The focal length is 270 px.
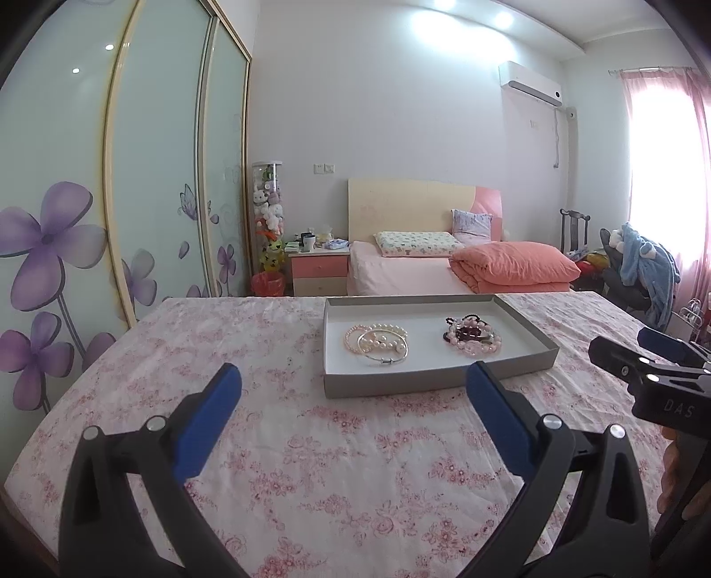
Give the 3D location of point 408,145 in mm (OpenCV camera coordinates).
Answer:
(474, -1264, 2122)

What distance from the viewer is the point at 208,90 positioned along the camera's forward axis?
1.091 m

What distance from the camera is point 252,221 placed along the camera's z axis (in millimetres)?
2228

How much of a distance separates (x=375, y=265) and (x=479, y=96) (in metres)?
2.044

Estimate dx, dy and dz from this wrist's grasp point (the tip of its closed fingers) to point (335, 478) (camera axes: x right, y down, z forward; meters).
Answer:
(-0.016, 0.124, 0.060)

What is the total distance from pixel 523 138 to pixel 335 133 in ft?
6.394

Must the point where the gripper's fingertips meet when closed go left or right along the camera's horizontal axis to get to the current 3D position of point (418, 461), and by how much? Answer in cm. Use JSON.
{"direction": "right", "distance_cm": 5.8}

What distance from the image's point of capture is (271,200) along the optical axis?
2009 millimetres

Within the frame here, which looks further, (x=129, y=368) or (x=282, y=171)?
(x=282, y=171)

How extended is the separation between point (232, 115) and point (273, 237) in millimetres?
1068

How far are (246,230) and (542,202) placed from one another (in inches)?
120.19

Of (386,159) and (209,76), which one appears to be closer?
(209,76)

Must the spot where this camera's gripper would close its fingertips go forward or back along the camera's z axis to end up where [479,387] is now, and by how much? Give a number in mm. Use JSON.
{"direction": "back", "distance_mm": 35}

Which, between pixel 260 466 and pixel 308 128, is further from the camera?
pixel 308 128

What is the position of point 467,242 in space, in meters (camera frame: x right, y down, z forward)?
(0.931, -0.397, 2.100)

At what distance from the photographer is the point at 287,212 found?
2.240 meters

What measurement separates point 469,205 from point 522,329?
2.211 m

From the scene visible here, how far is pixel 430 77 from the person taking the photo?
1881 millimetres

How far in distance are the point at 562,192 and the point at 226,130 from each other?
3441mm

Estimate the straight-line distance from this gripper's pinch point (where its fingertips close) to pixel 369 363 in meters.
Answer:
0.226

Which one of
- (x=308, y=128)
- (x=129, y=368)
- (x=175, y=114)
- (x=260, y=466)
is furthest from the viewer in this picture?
(x=308, y=128)

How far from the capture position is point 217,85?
1251 mm

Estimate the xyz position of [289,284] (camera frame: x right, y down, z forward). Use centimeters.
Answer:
(-53.8, -4.9, 221.0)

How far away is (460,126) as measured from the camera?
207.5cm

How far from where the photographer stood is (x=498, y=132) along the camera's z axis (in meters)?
2.099

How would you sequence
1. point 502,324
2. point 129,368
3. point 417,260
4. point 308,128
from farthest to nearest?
point 308,128 → point 417,260 → point 502,324 → point 129,368

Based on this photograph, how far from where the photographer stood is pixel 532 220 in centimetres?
244.2
